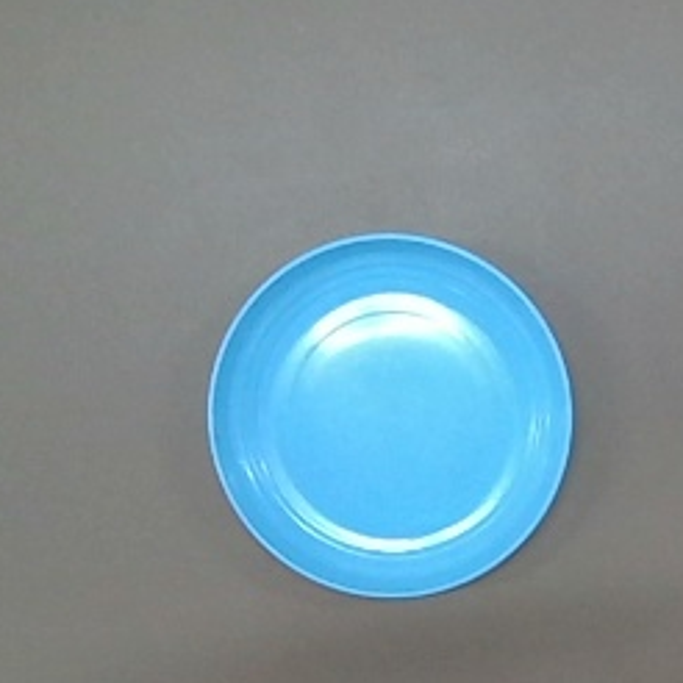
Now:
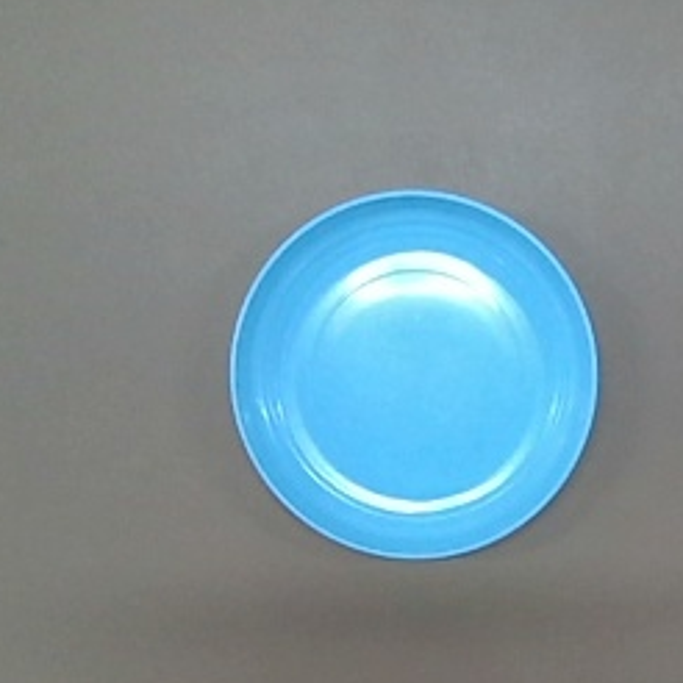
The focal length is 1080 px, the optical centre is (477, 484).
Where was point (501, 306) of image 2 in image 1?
[466, 336]
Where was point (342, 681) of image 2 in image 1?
out of view
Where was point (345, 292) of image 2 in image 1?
[312, 344]
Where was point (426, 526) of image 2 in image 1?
[422, 562]
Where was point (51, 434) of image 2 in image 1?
[44, 522]
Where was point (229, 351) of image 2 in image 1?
[206, 417]
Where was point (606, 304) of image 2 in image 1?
[570, 319]
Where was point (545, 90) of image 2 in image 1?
[480, 119]
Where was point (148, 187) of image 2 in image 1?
[106, 268]
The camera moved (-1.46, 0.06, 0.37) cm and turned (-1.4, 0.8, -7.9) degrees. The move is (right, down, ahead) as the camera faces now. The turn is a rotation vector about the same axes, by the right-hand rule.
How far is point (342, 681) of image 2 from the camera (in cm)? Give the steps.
Match in image 1: out of view, so can't triangulate
Depth by eye ≈ 62.3 cm
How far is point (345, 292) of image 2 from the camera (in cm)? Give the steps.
Match in image 1: (312, 344)
Lens distortion: small
Corrected for the turn = (312, 344) rotated by (1.4, -0.8, 7.9) degrees = (319, 294)
Parallax in x = 319 − 345 = -26 px
Pixels from centre = 319 − 477 = -158 px
Depth = (focal length × move right − pixels from centre × move ahead) / parallax = (1080 × (-1.46) − (-158) × 0.37) / (-26) = (-1576.8 − (-58.46)) / (-26) = -1518.34 / (-26) = 58.4 cm
